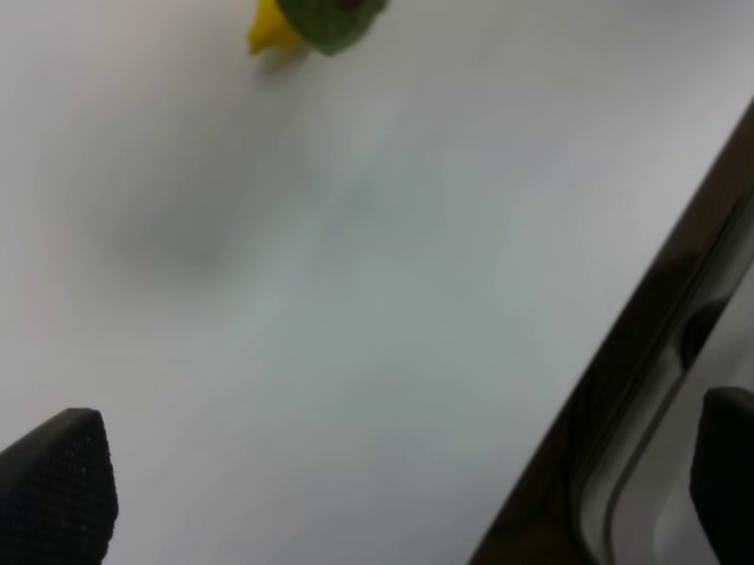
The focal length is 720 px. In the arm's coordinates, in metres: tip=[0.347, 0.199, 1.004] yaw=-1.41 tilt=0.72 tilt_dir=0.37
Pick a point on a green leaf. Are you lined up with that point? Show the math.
Green leaf: pixel (331, 28)
Going straight down, the gripper lands at: (482, 478)
Gap right in the picture ≈ -0.033 m
Gap up in the picture ≈ 0.150 m
Picture right, in the arm's axes = (cos(yaw), sin(yaw)) = (cos(-1.41), sin(-1.41)) = (0.160, -0.987)
Picture up, in the arm's axes = (-sin(yaw), cos(yaw)) = (0.987, 0.160)
Move = gap right * picture right + gap up * picture up = -0.033 * (0.160, -0.987) + 0.150 * (0.987, 0.160) = (0.143, 0.057) m
New position = tip + move = (0.347, 0.199) + (0.143, 0.057) = (0.490, 0.256) m
Distance to move = sqrt(0.143^2 + 0.057^2) = 0.154 m
Lined up (within 0.02 m)? 0.154 >= 0.02, so no
